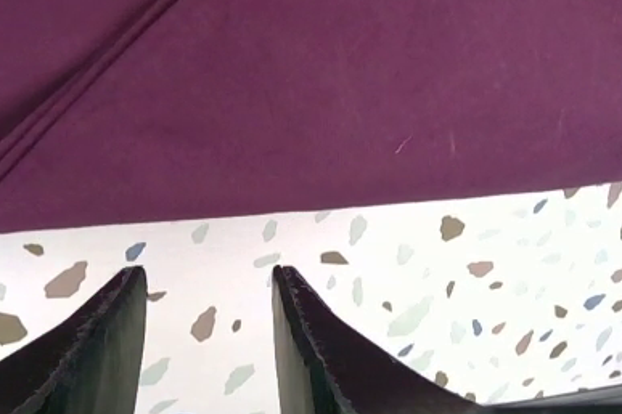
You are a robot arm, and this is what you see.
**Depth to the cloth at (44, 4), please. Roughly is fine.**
0.22 meters

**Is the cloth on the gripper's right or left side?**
left

